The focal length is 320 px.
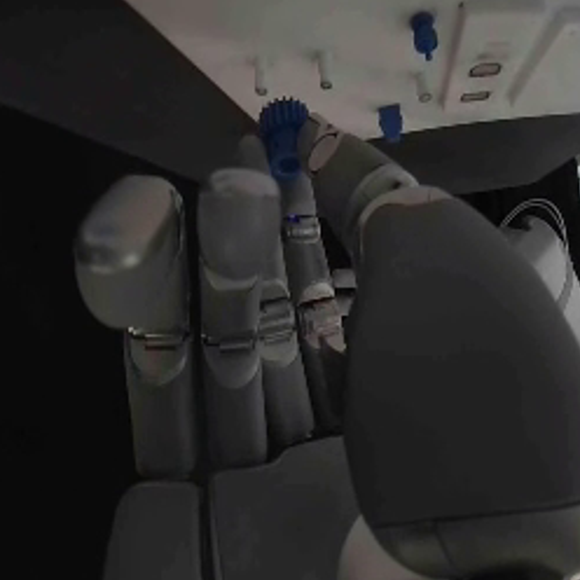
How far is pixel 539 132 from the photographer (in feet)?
0.904

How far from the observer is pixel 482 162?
0.392m

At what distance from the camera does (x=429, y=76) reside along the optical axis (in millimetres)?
190

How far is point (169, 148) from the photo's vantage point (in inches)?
11.24

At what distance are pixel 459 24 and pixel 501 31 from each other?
0.027 m

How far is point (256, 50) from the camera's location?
163 mm

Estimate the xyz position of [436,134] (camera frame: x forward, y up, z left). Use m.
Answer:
(0.296, 0.135, -0.154)

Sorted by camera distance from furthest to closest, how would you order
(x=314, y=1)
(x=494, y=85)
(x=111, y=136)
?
(x=111, y=136) > (x=494, y=85) > (x=314, y=1)

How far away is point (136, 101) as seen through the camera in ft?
0.658

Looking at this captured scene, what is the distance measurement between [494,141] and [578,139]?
0.144 meters

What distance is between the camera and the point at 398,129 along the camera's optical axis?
235 millimetres

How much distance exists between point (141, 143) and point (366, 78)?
20.2 cm

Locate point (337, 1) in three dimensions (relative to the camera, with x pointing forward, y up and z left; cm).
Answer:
(12.9, 11.4, -1.8)

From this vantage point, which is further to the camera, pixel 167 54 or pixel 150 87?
pixel 150 87

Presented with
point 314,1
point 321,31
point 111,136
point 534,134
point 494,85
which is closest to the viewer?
point 314,1

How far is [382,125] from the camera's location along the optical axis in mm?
239

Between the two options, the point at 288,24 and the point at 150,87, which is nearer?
the point at 288,24

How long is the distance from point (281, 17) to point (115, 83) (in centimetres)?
11.6

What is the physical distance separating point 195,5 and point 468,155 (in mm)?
375

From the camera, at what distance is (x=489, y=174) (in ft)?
1.516

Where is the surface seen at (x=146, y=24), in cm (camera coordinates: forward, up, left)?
(13.3, 10.3, 8.0)

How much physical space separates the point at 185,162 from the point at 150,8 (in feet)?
0.672
